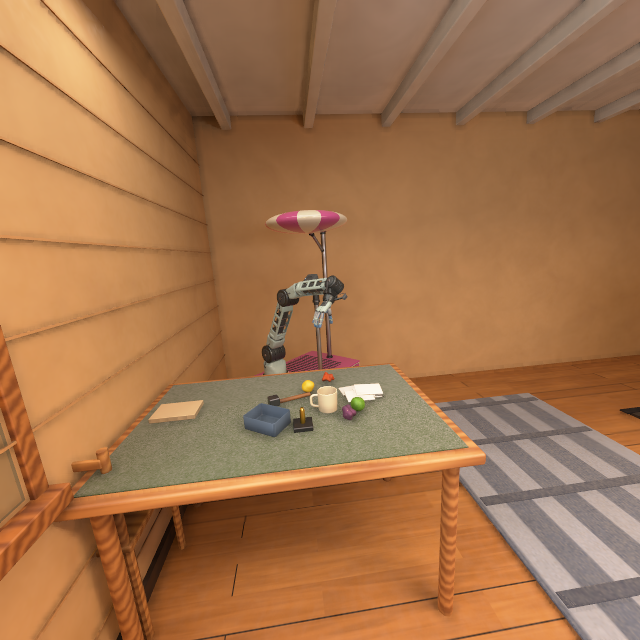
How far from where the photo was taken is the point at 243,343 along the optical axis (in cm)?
315.0

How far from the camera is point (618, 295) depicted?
3.524 metres

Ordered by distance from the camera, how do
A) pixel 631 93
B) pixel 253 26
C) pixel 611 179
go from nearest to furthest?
1. pixel 253 26
2. pixel 631 93
3. pixel 611 179

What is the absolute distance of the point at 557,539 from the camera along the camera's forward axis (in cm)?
144.7

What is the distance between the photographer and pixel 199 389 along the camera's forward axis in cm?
161.3

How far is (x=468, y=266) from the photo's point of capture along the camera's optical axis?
10.645ft

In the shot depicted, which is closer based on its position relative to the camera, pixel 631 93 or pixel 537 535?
pixel 537 535

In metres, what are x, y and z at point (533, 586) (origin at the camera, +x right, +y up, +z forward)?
(0.939, -1.172, 1.275)

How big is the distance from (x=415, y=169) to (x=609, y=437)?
2.830m

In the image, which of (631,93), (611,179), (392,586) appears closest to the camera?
(392,586)

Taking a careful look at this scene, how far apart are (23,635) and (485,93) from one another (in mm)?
3916

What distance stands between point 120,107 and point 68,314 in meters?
1.145

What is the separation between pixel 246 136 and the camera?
108.09 inches

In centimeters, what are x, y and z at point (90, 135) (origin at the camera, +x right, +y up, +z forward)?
(-95.3, 76.6, 120.5)

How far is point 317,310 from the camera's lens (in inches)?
57.46

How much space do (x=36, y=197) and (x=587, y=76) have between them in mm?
3766

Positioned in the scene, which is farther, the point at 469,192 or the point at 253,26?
the point at 469,192

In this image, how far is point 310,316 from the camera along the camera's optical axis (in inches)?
124.73

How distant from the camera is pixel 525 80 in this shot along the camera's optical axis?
2.414 meters

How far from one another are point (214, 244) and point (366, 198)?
1.613 meters

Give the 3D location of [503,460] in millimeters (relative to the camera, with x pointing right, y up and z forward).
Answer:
(1266, -969, 2002)

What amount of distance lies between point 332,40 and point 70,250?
77.60 inches

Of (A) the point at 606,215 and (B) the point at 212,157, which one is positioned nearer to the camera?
(B) the point at 212,157
